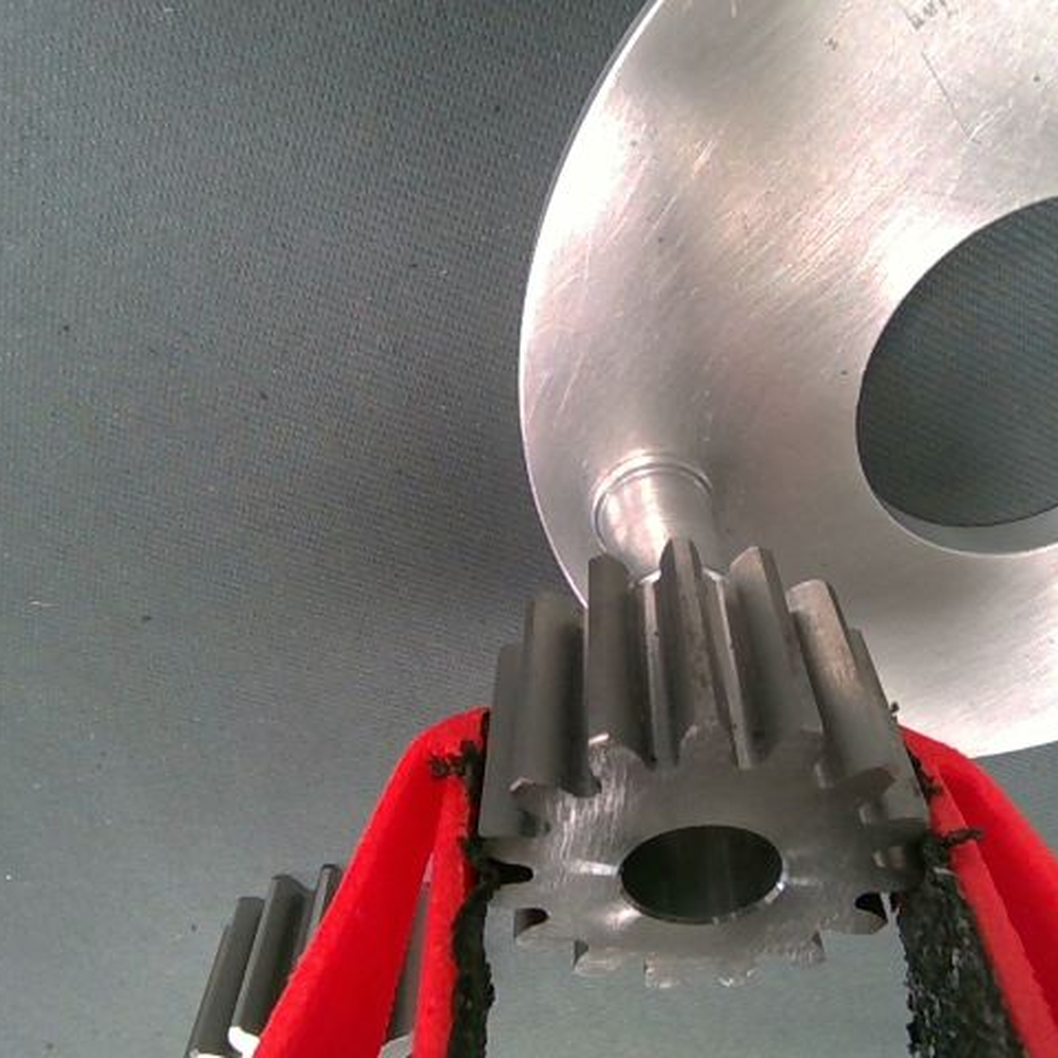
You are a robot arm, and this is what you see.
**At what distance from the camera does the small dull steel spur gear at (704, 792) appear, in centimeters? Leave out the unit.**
7.3

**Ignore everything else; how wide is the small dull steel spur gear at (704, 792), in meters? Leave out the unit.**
0.038

